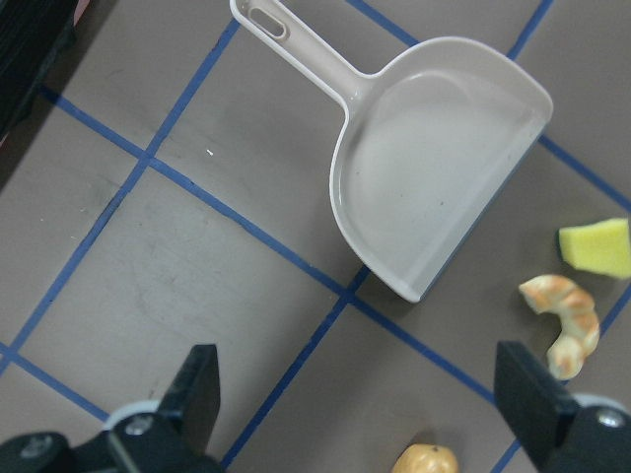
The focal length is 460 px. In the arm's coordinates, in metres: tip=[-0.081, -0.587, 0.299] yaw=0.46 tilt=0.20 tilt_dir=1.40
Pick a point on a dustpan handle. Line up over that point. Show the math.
Dustpan handle: at (268, 19)
Spot straight below the gripper: (307, 259)
Gap right in the image ≈ -0.032 m
Gap up in the image ≈ 0.208 m
Image right, in the arm's axes = (cos(yaw), sin(yaw)) = (cos(0.46), sin(0.46)) = (0.896, 0.444)
Image up, in the arm's axes = (-sin(yaw), cos(yaw)) = (-0.444, 0.896)
Move = gap right · image right + gap up · image up = -0.032 · (0.896, 0.444) + 0.208 · (-0.444, 0.896) = (-0.121, 0.172) m
Target = tip + move = (-0.081, -0.587) + (-0.121, 0.172) = (-0.202, -0.415) m
Distance to move = √((-0.121)² + 0.172²) = 0.210 m
Lined up already (within 0.02 m)? 0.210 ≥ 0.02, so no
